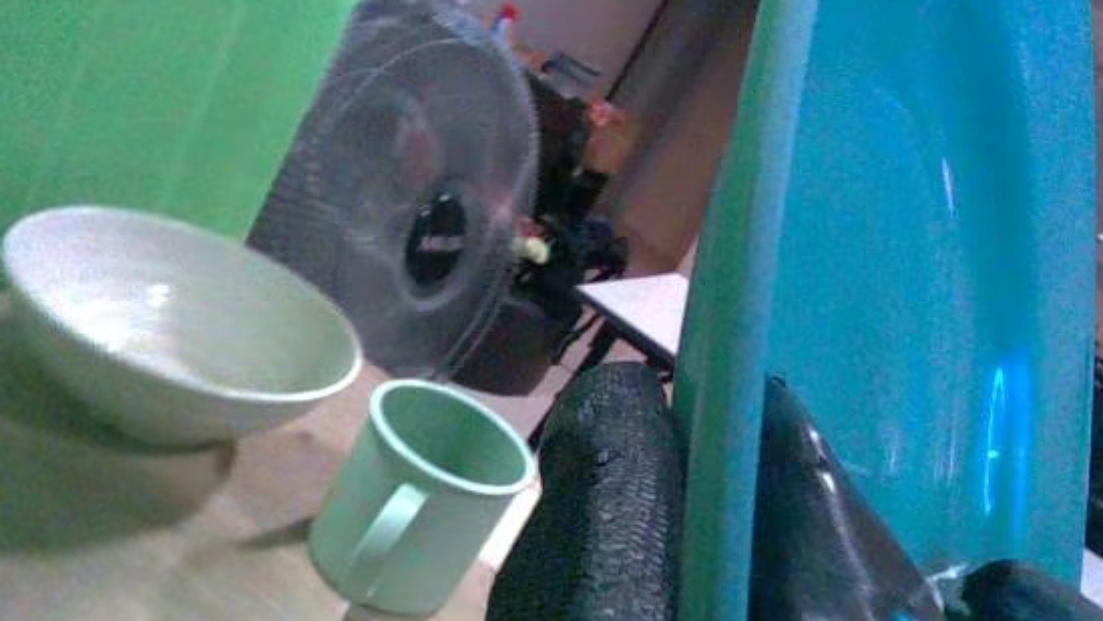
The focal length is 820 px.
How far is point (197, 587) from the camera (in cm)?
32.5
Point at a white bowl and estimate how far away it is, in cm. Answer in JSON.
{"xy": [169, 316], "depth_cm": 43.2}
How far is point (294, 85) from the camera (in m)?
0.501
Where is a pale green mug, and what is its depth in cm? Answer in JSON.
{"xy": [410, 493], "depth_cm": 34.5}
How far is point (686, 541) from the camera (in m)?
0.062
